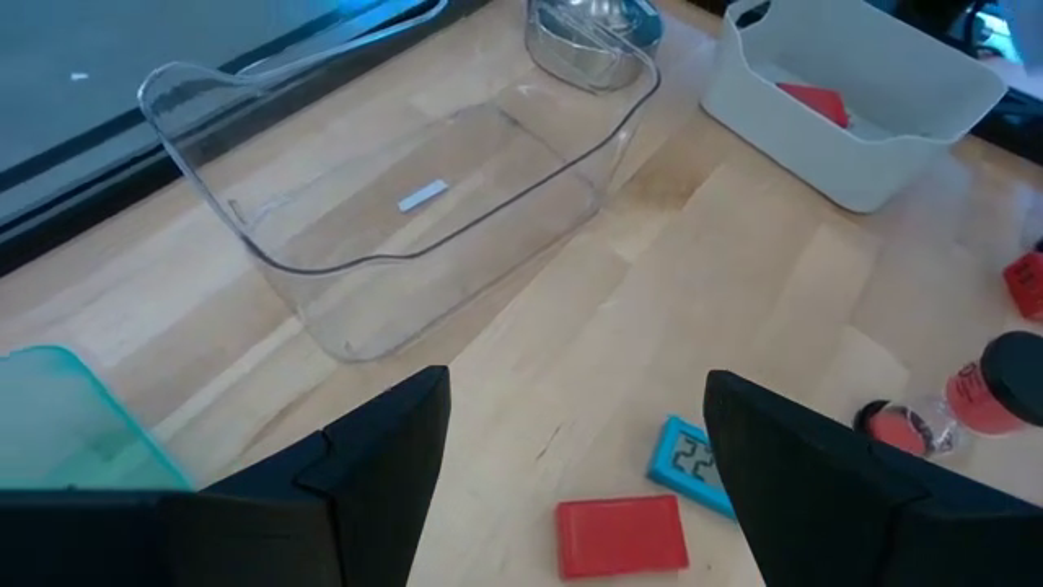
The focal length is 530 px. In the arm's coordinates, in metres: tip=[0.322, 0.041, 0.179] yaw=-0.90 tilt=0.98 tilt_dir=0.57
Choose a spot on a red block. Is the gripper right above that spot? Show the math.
Red block: pixel (620, 535)
Where the gripper would land: (491, 554)
Gap right in the image ≈ 0.062 m
Gap up in the image ≈ 0.007 m
Image right, in the arm's axes = (cos(yaw), sin(yaw)) = (cos(-0.90), sin(-0.90)) = (0.622, -0.783)
Image up, in the arm's axes = (-sin(yaw), cos(yaw)) = (0.783, 0.622)
Move = gap right × image right + gap up × image up = 0.062 × (0.622, -0.783) + 0.007 × (0.783, 0.622) = (0.044, -0.044) m
Target = tip + move = (0.322, 0.041) + (0.044, -0.044) = (0.366, -0.003) m
Length of the move = √(0.044² + (-0.044)²) = 0.062 m
Lined up (within 0.02 m)? 0.062 ≥ 0.02, so no
